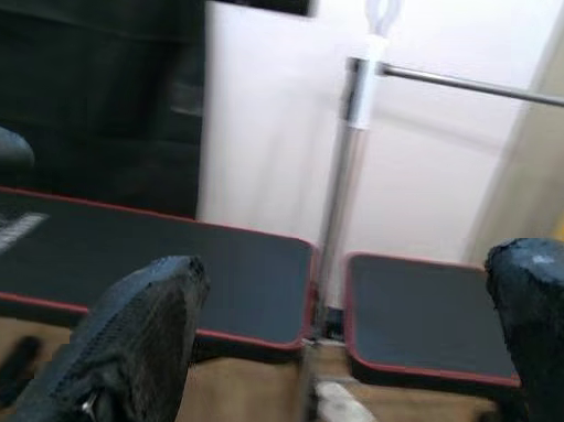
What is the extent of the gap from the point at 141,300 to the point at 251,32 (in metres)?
0.88

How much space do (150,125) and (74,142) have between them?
15.4 cm

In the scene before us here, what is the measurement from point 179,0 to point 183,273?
2.742ft

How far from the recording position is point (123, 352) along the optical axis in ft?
0.22

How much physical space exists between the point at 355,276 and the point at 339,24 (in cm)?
49.7

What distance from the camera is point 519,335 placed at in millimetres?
83

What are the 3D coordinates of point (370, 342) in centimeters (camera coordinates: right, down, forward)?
(12.0, 17.8, 60.2)

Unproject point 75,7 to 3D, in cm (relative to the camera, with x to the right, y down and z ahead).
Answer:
(-36.4, -36.1, 80.5)

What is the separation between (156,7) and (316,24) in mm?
300

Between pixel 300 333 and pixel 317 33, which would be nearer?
pixel 300 333

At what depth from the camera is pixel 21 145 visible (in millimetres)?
155

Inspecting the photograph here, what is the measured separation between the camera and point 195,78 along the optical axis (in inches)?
34.01

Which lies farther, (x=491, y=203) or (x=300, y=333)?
(x=491, y=203)

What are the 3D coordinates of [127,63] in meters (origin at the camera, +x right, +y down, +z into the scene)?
(-0.286, -0.274, 0.842)

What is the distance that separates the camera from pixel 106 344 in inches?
2.64

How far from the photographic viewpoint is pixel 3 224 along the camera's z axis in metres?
0.72

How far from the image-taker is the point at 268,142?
98.0cm

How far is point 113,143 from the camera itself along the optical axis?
0.90 meters

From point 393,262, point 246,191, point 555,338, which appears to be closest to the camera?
point 555,338

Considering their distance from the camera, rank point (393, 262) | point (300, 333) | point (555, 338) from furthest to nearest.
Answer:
1. point (393, 262)
2. point (300, 333)
3. point (555, 338)

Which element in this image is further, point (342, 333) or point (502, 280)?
point (342, 333)

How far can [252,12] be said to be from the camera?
2.827 ft

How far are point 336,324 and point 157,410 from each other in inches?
25.45
